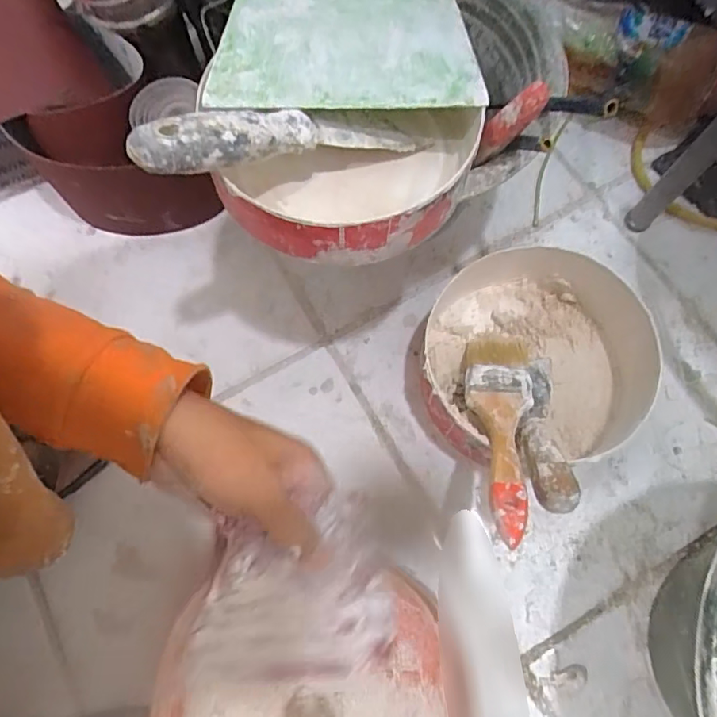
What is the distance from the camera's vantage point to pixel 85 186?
1.558ft

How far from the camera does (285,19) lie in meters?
0.358

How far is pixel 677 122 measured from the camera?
0.560 m

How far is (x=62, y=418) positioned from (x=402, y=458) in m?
0.268

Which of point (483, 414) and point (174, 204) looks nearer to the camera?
point (483, 414)

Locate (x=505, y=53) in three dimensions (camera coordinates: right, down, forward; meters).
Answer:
(0.124, -0.257, 0.459)

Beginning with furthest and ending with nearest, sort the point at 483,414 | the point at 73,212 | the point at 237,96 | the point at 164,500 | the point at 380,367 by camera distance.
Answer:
the point at 73,212
the point at 380,367
the point at 164,500
the point at 483,414
the point at 237,96

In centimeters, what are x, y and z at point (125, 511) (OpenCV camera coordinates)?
(-19.2, 12.7, 45.1)

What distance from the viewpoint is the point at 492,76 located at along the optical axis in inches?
19.20

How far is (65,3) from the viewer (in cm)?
49.0

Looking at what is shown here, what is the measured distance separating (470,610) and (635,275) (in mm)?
337

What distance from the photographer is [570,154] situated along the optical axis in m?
0.567

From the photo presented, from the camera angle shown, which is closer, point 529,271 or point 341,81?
point 341,81

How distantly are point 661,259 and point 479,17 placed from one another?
0.277m

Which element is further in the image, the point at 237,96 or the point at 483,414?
the point at 483,414

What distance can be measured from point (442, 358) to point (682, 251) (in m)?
0.263

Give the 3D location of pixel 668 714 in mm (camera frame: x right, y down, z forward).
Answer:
(225, 259, 396)

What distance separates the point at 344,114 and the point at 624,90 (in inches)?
13.19

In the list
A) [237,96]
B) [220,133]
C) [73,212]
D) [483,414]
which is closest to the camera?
[220,133]

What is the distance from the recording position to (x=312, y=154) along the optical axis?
13.45 inches

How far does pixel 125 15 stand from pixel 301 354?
33.5 centimetres

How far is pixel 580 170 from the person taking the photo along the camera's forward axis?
1.840 ft

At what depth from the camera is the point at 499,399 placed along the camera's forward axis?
1.349 feet
